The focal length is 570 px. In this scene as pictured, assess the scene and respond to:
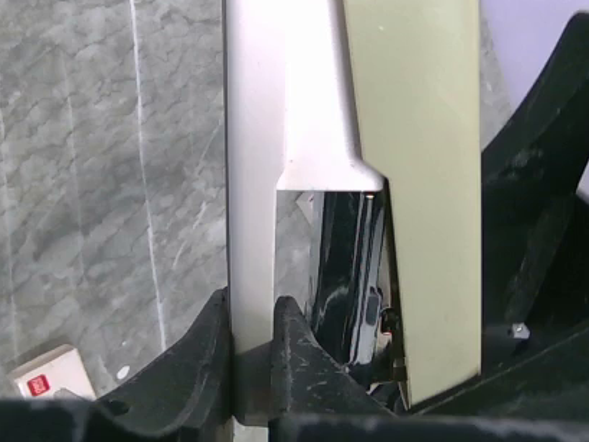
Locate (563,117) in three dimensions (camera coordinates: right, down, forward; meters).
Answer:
(0.073, -0.028, 0.154)

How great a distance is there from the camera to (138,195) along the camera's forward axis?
314mm

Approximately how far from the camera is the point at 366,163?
9.4cm

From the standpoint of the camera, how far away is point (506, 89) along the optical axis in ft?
2.064

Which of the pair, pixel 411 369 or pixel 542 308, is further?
pixel 542 308

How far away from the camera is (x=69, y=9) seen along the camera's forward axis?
295 mm

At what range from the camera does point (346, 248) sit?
113mm

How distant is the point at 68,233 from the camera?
285 mm

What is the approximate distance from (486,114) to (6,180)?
0.475 meters

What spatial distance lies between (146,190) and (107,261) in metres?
0.046

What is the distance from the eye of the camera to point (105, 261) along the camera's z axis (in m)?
0.297

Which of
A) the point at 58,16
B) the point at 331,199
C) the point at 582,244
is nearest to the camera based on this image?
the point at 331,199

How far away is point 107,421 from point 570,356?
0.100 meters

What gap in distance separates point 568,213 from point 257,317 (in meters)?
0.111

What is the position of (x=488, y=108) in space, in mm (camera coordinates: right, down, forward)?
(204, -117, 597)

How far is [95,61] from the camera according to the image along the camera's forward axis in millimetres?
303

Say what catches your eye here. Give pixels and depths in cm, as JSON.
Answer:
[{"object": "stapler", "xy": [401, 149], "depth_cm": 9.2}]
